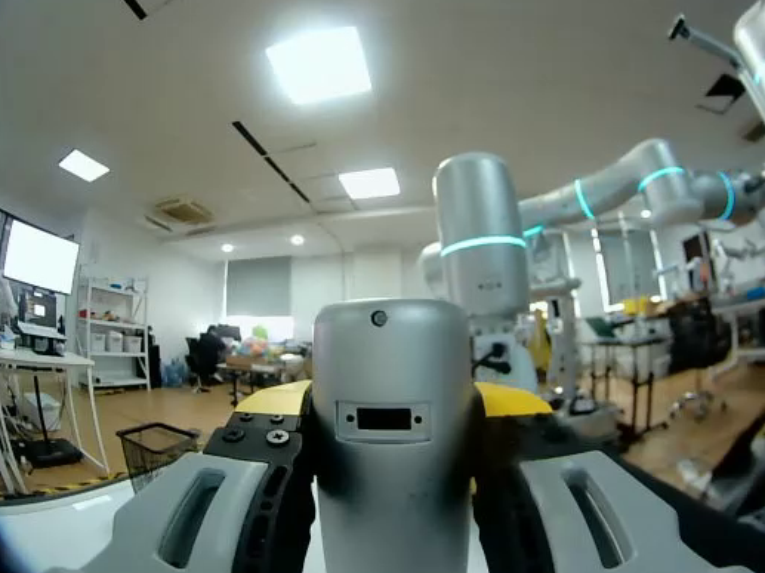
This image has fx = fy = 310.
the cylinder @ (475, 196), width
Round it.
4 inches
